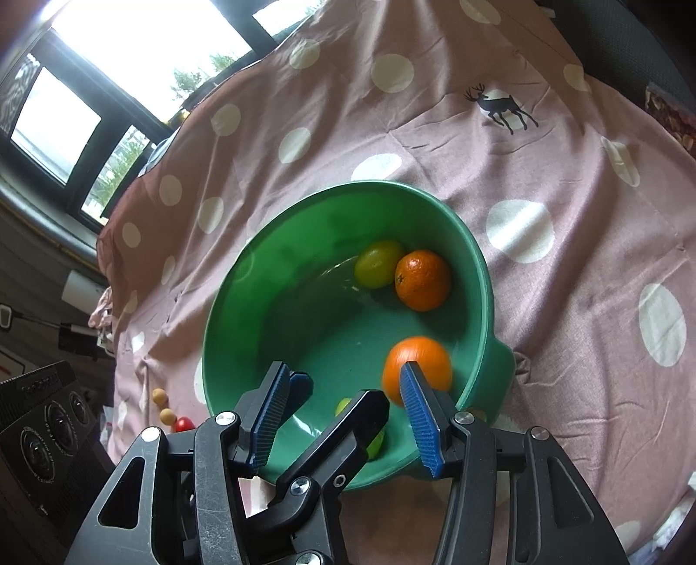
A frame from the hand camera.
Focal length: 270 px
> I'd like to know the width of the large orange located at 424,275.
Maybe 3.9 cm.
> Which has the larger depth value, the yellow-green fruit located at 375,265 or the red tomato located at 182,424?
That would be the red tomato.
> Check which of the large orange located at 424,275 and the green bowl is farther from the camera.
The more distant is the green bowl.
